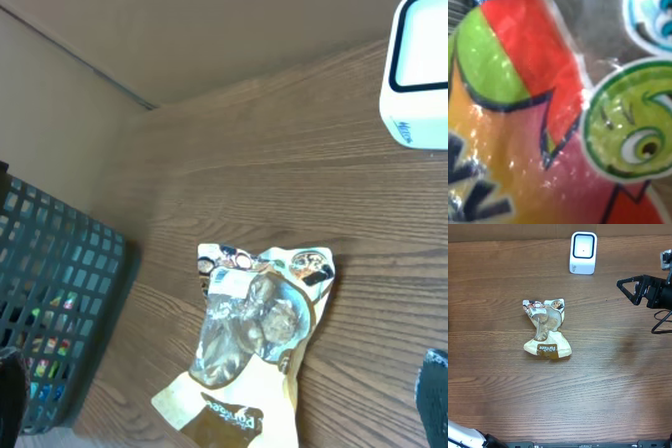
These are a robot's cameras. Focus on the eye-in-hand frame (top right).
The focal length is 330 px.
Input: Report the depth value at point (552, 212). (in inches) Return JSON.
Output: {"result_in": 2.3}
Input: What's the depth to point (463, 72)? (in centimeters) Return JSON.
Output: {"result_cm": 5.8}
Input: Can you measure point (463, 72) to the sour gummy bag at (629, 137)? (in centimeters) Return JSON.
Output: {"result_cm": 2.9}
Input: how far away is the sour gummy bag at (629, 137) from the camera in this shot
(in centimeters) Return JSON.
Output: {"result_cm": 5.5}
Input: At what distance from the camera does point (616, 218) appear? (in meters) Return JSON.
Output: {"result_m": 0.057}
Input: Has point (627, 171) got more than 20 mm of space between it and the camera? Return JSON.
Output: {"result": true}
